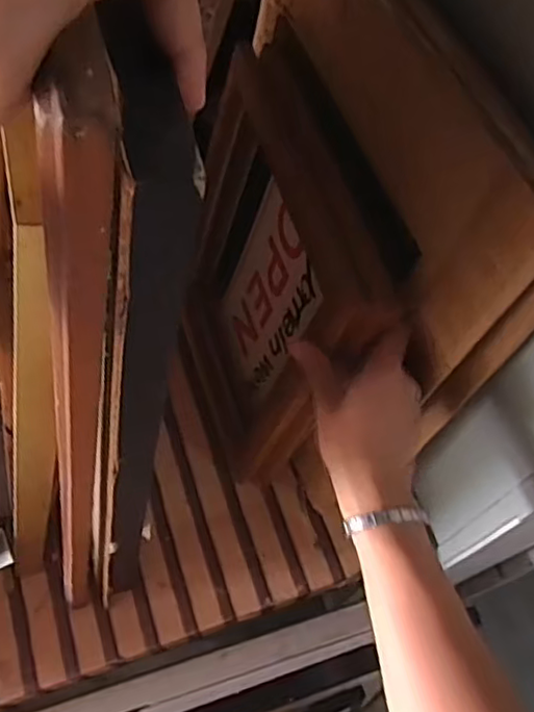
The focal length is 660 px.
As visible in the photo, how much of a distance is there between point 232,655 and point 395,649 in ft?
1.17

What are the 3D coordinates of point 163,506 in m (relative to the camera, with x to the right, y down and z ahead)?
(-0.115, 0.168, 0.737)

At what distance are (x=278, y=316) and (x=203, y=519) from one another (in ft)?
0.79

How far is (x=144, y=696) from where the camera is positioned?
70.1 cm

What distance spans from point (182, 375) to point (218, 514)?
167 millimetres

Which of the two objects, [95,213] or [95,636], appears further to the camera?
[95,636]

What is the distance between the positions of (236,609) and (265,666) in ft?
0.26

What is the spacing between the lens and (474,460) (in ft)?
1.93

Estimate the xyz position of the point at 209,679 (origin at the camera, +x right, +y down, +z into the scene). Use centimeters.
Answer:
(-6.1, 34.5, 70.6)

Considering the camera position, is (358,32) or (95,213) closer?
(95,213)

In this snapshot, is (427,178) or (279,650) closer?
(427,178)

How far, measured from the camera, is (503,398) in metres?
0.51

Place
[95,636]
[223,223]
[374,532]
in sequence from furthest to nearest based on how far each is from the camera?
[223,223]
[95,636]
[374,532]

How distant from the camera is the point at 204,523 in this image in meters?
0.73

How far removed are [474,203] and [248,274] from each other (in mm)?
368

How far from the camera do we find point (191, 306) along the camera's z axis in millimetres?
827

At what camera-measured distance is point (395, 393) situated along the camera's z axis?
18.49 inches

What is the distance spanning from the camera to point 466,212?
40.8cm

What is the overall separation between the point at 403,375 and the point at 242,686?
0.43 meters

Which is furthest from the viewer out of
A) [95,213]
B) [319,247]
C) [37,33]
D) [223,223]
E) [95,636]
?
[223,223]

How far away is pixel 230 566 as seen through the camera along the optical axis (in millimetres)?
706

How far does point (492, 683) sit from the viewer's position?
0.40 metres

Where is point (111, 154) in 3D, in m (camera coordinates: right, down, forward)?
(-0.039, -0.050, 0.164)
